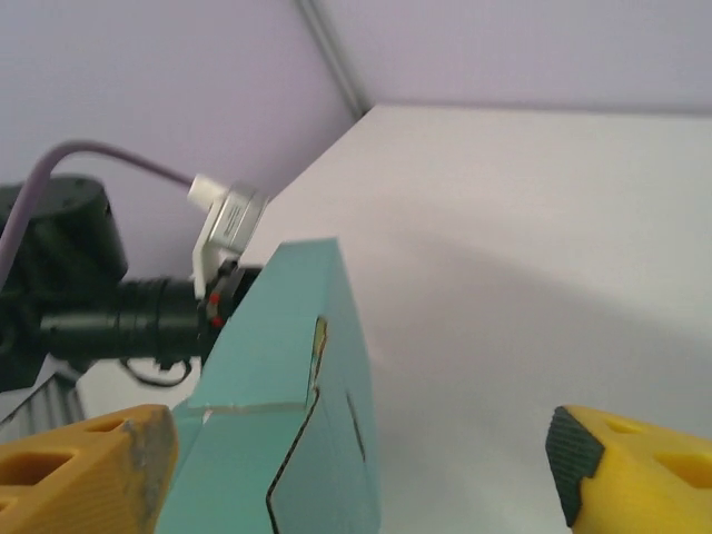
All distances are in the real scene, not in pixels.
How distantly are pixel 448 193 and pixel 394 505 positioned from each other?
0.37 meters

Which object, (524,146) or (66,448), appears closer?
(66,448)

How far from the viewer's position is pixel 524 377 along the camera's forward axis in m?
0.35

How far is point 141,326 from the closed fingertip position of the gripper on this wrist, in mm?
235

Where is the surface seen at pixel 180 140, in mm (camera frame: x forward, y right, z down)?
(701, -288, -204)

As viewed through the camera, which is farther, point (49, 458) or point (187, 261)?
point (187, 261)

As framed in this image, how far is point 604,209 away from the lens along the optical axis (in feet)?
1.41

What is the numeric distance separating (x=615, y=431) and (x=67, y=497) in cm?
9.2

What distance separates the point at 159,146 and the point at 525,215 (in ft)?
1.83

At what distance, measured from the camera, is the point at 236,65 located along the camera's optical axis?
711mm

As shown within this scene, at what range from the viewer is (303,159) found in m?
0.85

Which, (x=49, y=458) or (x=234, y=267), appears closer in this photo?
(x=49, y=458)

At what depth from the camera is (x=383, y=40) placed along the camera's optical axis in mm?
695

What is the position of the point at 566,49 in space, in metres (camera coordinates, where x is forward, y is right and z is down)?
(0.504, 0.244, -0.254)

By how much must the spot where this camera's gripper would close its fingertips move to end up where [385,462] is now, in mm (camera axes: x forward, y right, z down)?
(262, 21, 125)

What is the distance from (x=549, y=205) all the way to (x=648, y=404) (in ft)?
0.76

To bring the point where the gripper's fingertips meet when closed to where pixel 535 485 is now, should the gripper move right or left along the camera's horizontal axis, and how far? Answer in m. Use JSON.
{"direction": "right", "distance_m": 0.121}

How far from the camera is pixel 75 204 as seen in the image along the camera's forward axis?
25.0 centimetres

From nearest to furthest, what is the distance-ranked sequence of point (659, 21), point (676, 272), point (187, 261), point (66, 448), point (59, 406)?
point (66, 448)
point (676, 272)
point (659, 21)
point (59, 406)
point (187, 261)

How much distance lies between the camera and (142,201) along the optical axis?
2.270 feet

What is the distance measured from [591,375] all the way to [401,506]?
0.18m

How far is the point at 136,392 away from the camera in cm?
56.8

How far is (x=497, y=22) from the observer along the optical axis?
21.19 inches

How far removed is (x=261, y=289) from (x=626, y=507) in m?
0.19

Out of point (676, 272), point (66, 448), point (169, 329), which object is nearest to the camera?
point (66, 448)

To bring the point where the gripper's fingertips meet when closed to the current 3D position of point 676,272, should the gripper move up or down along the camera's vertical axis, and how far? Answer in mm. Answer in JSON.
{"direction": "up", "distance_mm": 31}

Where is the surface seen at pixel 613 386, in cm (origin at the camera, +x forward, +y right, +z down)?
(31.6, 18.7, 8.8)
